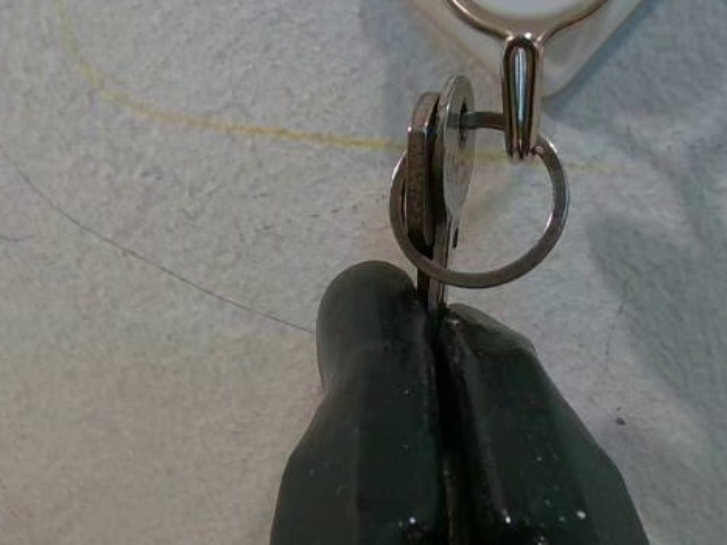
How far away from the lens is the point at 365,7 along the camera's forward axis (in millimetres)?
122

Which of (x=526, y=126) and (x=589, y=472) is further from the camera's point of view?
(x=526, y=126)

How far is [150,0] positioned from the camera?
13.6cm

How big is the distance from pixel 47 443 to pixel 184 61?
120 millimetres

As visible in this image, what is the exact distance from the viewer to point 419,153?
100 millimetres

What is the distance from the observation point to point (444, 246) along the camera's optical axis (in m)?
0.109

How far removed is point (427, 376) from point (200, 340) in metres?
0.096

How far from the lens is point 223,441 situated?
0.167 metres

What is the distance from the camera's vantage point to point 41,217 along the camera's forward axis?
0.162 m

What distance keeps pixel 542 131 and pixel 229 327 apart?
0.281 ft

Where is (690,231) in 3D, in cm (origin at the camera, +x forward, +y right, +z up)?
(11.8, 6.2, 0.8)

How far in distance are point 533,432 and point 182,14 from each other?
0.114m

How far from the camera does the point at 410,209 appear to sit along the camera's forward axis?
0.342 feet

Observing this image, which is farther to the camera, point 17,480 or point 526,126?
point 17,480

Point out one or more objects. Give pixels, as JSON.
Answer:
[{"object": "split ring", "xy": [483, 214]}]

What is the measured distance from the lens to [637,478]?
138 mm

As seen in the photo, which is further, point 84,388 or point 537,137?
point 84,388

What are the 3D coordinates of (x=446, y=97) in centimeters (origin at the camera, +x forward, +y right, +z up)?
(10.4, 1.4, 2.9)
